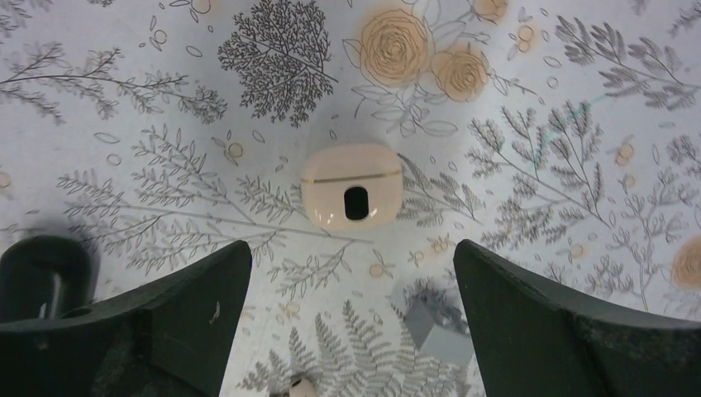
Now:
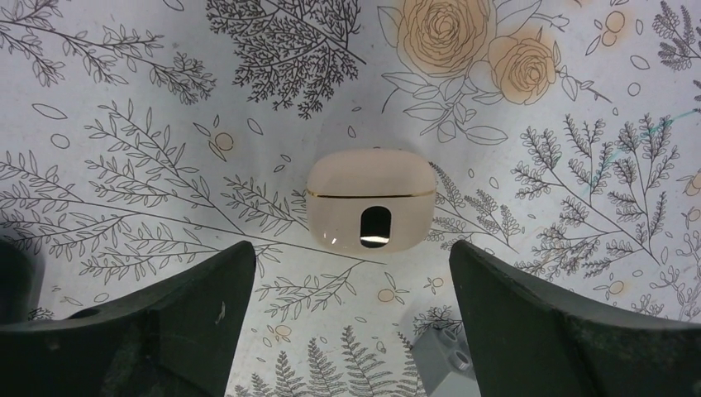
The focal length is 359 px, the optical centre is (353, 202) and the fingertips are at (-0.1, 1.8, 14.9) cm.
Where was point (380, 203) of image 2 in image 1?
[358, 183]
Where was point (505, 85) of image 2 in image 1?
[448, 88]
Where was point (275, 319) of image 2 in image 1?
[285, 298]
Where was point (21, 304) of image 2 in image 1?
[83, 295]
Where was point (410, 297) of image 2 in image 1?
[397, 270]
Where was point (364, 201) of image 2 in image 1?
[345, 183]
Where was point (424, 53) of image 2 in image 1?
[381, 70]
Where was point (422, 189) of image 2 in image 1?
[390, 169]
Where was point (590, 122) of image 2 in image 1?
[522, 111]
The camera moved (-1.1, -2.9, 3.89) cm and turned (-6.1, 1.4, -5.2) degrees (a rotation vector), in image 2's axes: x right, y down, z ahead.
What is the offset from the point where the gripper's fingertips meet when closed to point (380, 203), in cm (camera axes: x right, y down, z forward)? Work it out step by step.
Same point in image 1: (358, 183)
Lens distortion: small
Without the rotation = (358, 183) rotated by (6.1, -1.4, 5.2) degrees = (353, 145)
Disparity in y = 145 - 203 = -58 px
Pixels from centre = 145 - 202 = -57 px
Depth = (focal length * move down - pixels from centre * move ahead) / disparity = (359 * (-2.9) - (-57) * 3.89) / (-58) = (-1041.1 - (-221.73)) / (-58) = -819.37 / (-58) = 14.1 cm
Right of the camera = (x - centre x) * depth / focal length = (380 - 353) * 14.1 / 359 = 1.1 cm
Down from the camera = (y - centre y) * depth / focal length = (203 - 202) * 14.1 / 359 = 0.0 cm
Offset = (right, down, depth) - fingertips = (1.1, 0.0, 14.1) - (-0.1, 1.8, 14.9) = (1.2, -1.8, -0.8) cm
Between the fingers? maybe
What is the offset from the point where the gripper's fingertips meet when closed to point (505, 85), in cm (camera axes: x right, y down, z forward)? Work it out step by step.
Same point in image 1: (448, 88)
Lens distortion: small
Without the rotation = (448, 88) rotated by (6.1, -1.4, 5.2) degrees = (454, 54)
Disparity in x = 454 - 505 = -51 px
Pixels from centre = 454 - 353 = 101 px
Depth = (focal length * move right - pixels from centre * move ahead) / disparity = (359 * (-1.1) - 101 * 3.89) / (-51) = (-394.9 - 392.89) / (-51) = -787.79 / (-51) = 15.4 cm
Right of the camera = (x - centre x) * depth / focal length = (505 - 353) * 15.4 / 359 = 6.5 cm
Down from the camera = (y - centre y) * depth / focal length = (85 - 202) * 15.4 / 359 = -5.0 cm
Offset = (right, down, depth) - fingertips = (6.5, -5.0, 15.4) - (-0.1, 1.8, 14.9) = (6.6, -6.8, 0.5) cm
Between the fingers? no
